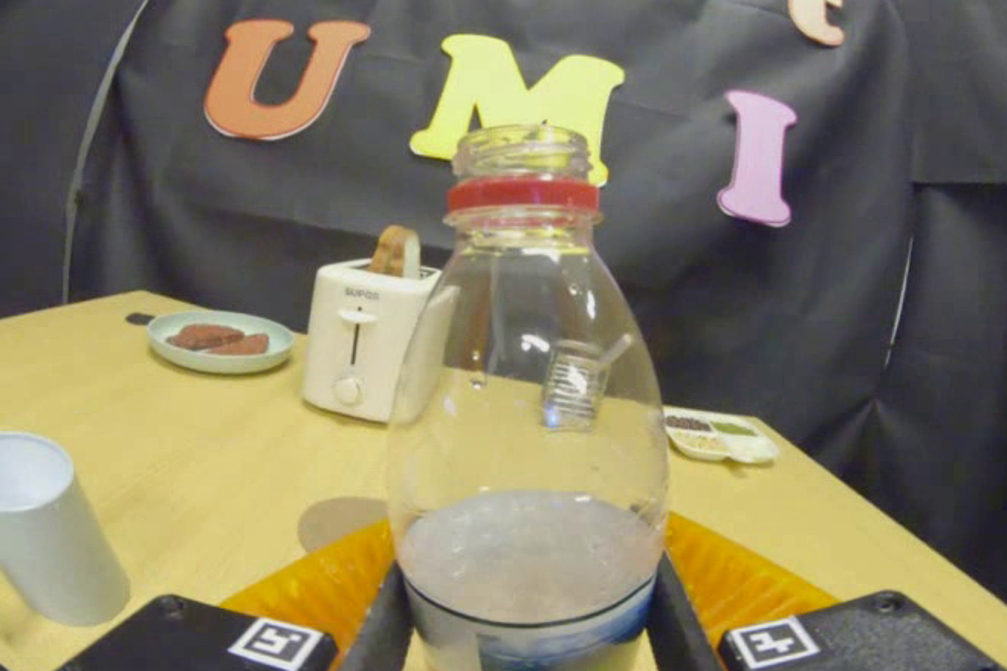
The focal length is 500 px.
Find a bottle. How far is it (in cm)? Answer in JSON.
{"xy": [531, 457], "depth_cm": 8.8}
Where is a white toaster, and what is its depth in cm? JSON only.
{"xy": [367, 304], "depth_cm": 45.9}
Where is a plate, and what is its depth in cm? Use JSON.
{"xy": [231, 366], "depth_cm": 48.6}
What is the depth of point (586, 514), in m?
0.089
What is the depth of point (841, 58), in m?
0.820
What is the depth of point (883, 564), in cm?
31.2
